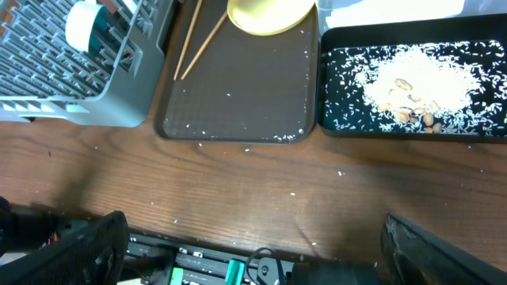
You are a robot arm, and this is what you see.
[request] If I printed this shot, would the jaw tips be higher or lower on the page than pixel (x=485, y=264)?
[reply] higher
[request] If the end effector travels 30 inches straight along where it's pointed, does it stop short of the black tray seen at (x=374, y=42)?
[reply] no
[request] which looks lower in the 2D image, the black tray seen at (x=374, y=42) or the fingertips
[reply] the fingertips
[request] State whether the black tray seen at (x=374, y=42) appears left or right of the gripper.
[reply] right
